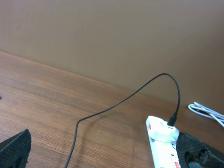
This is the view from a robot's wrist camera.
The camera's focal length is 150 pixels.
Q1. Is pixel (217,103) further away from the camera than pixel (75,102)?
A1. Yep

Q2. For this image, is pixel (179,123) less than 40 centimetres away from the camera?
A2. Nope

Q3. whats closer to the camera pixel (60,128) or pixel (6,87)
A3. Closer: pixel (60,128)

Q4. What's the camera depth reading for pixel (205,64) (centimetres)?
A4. About 58 centimetres.

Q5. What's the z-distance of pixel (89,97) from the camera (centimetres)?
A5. The depth is 49 centimetres.

